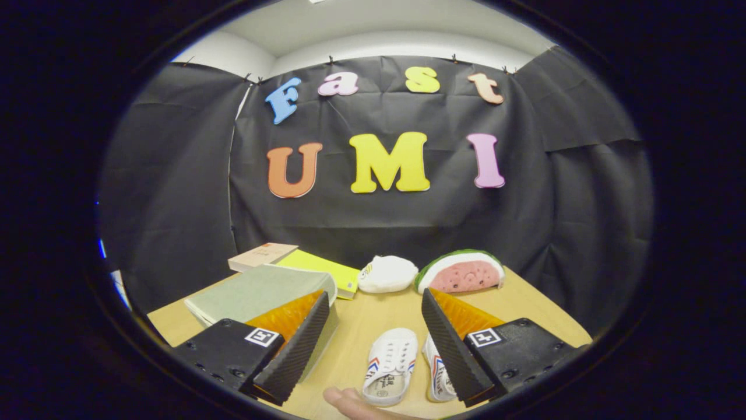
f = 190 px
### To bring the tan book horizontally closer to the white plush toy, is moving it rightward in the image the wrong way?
No.

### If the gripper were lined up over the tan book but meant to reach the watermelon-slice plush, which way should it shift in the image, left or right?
Right.

